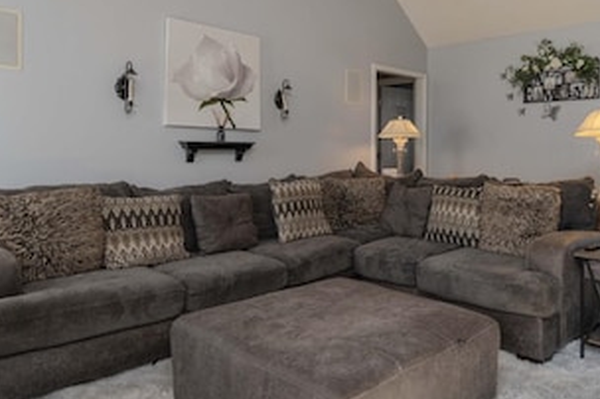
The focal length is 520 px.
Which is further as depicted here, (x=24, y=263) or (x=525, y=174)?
(x=525, y=174)

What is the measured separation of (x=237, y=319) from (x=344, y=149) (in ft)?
10.1

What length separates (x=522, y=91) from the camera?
5096mm

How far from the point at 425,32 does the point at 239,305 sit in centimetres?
439

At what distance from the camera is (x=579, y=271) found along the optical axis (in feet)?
9.22

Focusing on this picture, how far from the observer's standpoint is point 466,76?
559 cm

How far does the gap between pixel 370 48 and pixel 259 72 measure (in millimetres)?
1443

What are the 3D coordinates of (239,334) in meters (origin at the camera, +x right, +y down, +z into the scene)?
(-0.20, 0.51, 2.13)

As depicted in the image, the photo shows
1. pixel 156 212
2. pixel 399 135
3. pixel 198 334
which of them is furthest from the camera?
pixel 399 135

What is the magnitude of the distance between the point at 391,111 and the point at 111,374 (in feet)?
18.5

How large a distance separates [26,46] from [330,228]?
235cm

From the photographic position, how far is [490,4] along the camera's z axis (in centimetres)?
489

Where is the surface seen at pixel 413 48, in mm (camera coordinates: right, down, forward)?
(1349, -1762, 5780)

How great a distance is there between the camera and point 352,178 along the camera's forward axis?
4.53 metres

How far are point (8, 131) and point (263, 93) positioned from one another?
1839 mm

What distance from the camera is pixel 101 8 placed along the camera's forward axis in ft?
12.2

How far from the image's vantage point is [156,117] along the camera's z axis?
4022 millimetres

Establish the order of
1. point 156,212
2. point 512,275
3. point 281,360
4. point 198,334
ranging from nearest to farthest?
point 281,360, point 198,334, point 512,275, point 156,212

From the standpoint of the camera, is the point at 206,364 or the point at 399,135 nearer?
the point at 206,364

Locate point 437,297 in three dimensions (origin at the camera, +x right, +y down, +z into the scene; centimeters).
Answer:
(87, 60, 315)

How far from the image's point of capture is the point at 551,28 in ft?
15.7

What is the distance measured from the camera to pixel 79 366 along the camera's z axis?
2757mm

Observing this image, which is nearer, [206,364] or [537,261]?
[206,364]
